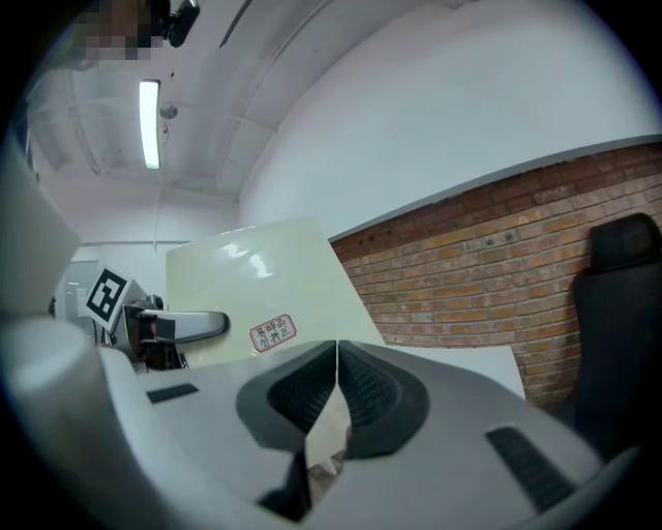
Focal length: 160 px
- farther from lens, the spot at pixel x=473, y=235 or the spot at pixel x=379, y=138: the spot at pixel x=379, y=138
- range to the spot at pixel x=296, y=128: 124.6 cm
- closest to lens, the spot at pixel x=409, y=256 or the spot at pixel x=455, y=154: the spot at pixel x=455, y=154
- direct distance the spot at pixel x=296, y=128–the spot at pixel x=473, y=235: 172.4 cm
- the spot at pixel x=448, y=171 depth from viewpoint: 47.0 cm
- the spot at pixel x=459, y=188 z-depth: 47.7 cm
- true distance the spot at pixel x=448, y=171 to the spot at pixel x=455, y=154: 7.8 cm
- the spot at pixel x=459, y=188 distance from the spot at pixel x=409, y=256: 38.3 cm
